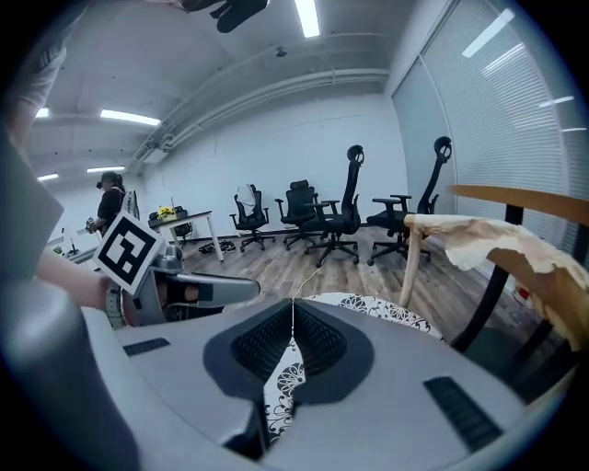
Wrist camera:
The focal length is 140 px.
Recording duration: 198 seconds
<question>Is the point at <307, 232> nearer the camera than the spot at <369, 307>, or is it the reverse? Answer in a sentence.</question>
<answer>Out of the point at <307, 232> and the spot at <369, 307>, closest to the camera is the spot at <369, 307>.</answer>
<question>Which is farther out, the point at <182, 204> or the point at <260, 116>? Answer in a sentence.</question>
<answer>Seen from the camera, of the point at <182, 204> and the point at <260, 116> the further one is the point at <182, 204>.</answer>
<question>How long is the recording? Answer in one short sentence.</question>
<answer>The recording is 198 seconds long.</answer>
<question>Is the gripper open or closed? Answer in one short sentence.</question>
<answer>The gripper looks closed or nearly closed.</answer>
<question>Which has the larger depth value, the point at <284, 143> or the point at <284, 263>? Answer in a sentence.</question>
<answer>Comparing the point at <284, 263> and the point at <284, 143>, the more distant object is the point at <284, 143>.</answer>
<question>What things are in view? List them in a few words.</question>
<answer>Office chairs, a table, yellow flowers, a person, a black-and-white square marker, crumpled brown paper-like material, ceiling lights</answer>
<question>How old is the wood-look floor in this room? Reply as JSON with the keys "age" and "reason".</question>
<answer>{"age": null, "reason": "The floor's age can't be told from the photo."}</answer>
